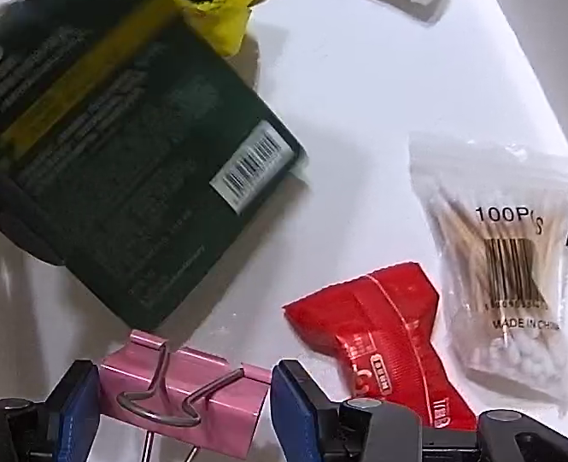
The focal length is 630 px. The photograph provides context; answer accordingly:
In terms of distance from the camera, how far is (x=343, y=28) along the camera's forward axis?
270mm

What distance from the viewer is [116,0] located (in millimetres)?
199

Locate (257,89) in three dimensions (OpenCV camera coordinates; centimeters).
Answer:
(-1.0, -5.8, 26.0)

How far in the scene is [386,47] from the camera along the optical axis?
26.7 centimetres

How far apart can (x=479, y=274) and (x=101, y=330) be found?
5.41 inches

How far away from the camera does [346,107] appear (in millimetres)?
258

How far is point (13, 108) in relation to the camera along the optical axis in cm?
18.3

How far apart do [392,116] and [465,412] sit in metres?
0.12

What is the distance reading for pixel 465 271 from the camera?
22.0 centimetres

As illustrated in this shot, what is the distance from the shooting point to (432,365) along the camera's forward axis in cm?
20.7

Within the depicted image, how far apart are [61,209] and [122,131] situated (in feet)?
0.10

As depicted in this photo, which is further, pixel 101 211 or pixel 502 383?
pixel 502 383

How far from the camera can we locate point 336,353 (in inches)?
8.59

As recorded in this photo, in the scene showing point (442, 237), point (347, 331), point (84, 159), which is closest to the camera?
point (84, 159)

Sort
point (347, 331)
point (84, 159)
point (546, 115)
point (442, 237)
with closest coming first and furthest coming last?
point (84, 159)
point (347, 331)
point (442, 237)
point (546, 115)

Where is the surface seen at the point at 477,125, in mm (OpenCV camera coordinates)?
(81, -43, 257)

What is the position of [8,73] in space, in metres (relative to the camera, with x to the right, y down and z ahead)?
(-0.086, -0.051, 0.185)

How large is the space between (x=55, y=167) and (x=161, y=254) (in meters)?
0.04

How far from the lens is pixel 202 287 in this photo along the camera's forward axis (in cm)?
23.5

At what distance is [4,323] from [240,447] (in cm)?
12.6

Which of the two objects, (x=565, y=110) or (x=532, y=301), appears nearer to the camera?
(x=532, y=301)

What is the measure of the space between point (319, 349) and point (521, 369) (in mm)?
72
